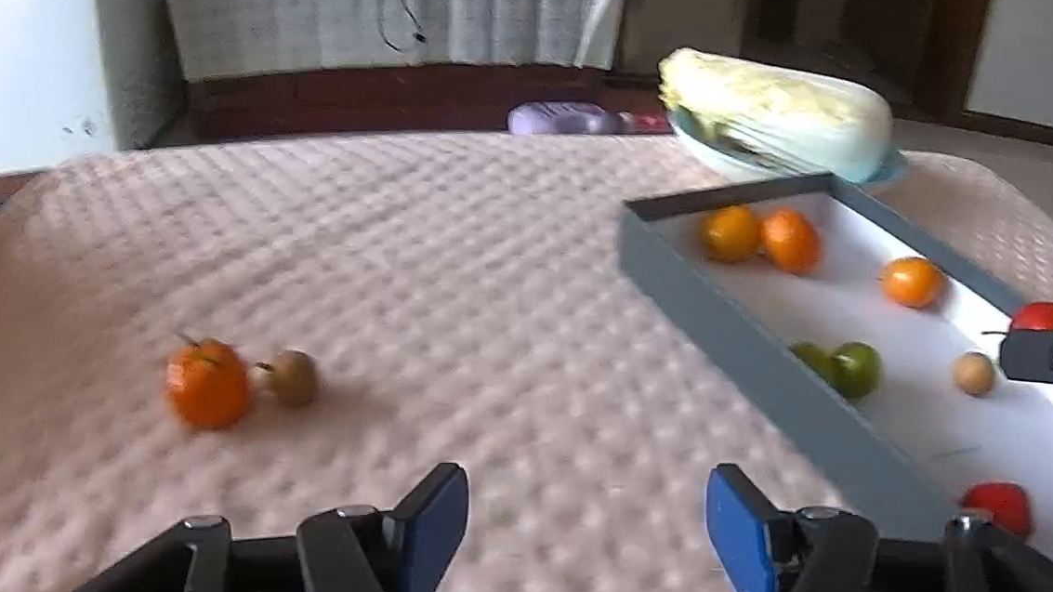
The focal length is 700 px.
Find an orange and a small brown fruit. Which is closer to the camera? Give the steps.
Orange: at (788, 239), depth ≈ 39.4 cm
Small brown fruit: at (293, 377), depth ≈ 28.2 cm
Compare the depths: 28.2 < 39.4
Closer to the camera: small brown fruit
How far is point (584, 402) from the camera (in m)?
0.310
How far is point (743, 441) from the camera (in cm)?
29.7
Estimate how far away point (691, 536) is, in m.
0.252
